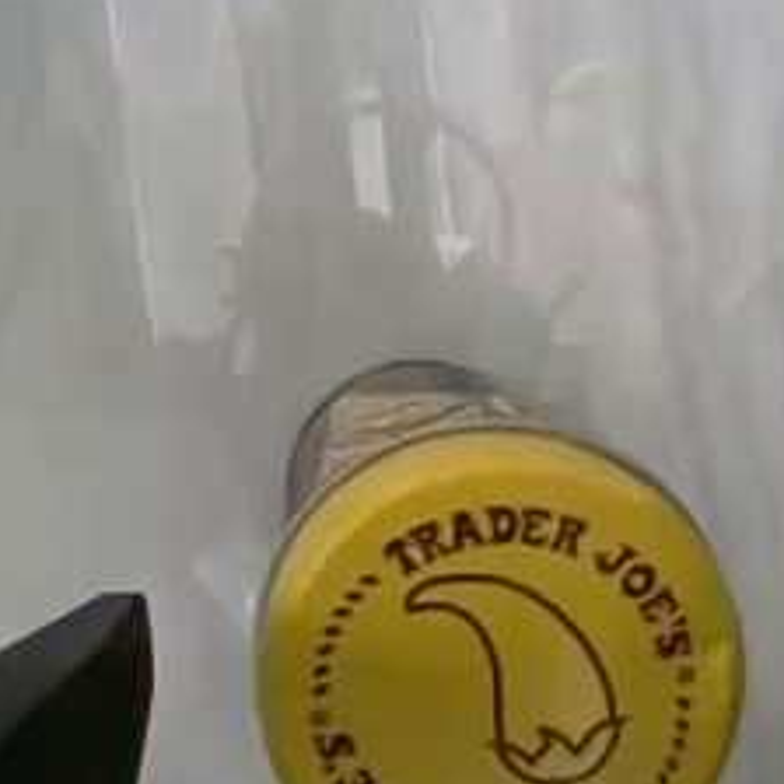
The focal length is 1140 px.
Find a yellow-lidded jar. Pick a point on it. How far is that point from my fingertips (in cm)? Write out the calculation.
Where the fingertips would meet: pixel (494, 652), depth ≈ 11.0 cm
Yellow-lidded jar: pixel (502, 621), depth ≈ 10.5 cm
Ahead = object depth - fingertip depth = 10.5 - 11.0 = -0.5 cm
Right of the fingertips ≈ 0.0 cm
Down from the fingertips ≈ -0.3 cm
Total distance = √(ahead² + right² + down²) = √((-0.5)² + 0.0² + (-0.3)²) = 0.6 cm
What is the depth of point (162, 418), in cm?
21.5
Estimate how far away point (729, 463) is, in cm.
22.7
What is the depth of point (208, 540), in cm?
21.9
